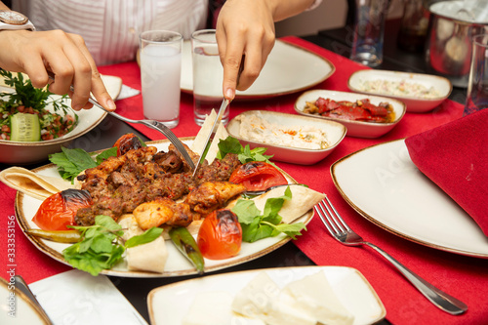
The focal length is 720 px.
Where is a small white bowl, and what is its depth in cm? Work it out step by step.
Position in the image: (292, 151)
Endpoints: (226, 129), (340, 142)
Size in pixels = √((340 − 226)² + (142 − 129)²) = 115 px
True size ≈ 14.8 cm
Depth = focal length × true size / size in pixels = 720 × 14.8 / 115 = 92.7 cm
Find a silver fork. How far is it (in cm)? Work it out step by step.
Position in the image: (412, 277)
Endpoints: (314, 207), (461, 312)
Size in pixels = √((461 − 314)² + (312 − 207)²) = 181 px
True size ≈ 19.1 cm
Depth = focal length × true size / size in pixels = 720 × 19.1 / 181 = 76.0 cm
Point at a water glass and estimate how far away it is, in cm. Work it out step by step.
Position in the image: (161, 75)
Endpoints: (159, 30), (163, 123)
Size in pixels = √((163 − 159)² + (123 − 30)²) = 93 px
True size ≈ 12.7 cm
Depth = focal length × true size / size in pixels = 720 × 12.7 / 93 = 98.3 cm
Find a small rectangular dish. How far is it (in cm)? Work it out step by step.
Position in the image: (287, 135)
Endpoints: (226, 126), (339, 142)
Size in pixels = √((339 − 226)² + (142 − 126)²) = 114 px
True size ≈ 14.7 cm
Depth = focal length × true size / size in pixels = 720 × 14.7 / 114 = 92.8 cm
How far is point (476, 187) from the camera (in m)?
0.771
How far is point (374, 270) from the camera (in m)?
0.731
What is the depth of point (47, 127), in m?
0.894
